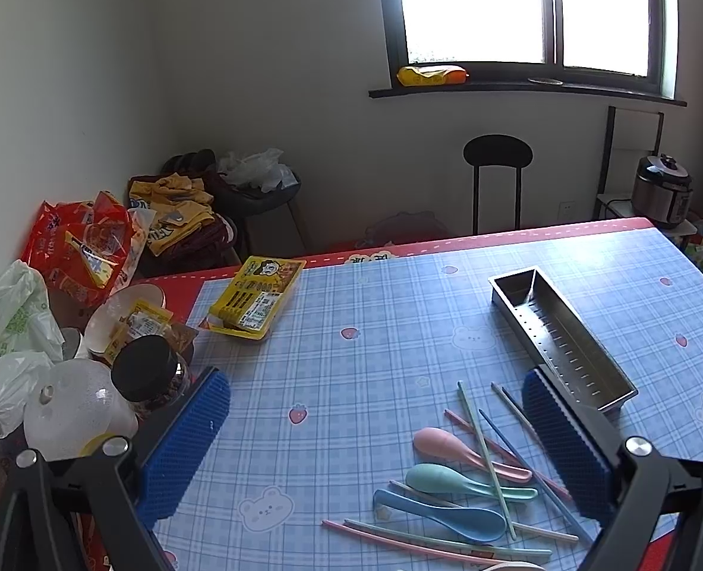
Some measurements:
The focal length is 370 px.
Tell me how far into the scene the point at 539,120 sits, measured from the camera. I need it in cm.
Approx. 123.0cm.
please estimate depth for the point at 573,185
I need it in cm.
Approx. 140.9cm.
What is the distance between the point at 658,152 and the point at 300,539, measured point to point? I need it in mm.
Approx. 2052mm.
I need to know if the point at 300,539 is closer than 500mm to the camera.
Yep.
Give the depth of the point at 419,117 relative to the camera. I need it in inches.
Approx. 48.9in.
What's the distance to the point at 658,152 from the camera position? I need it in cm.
Approx. 125.3cm.
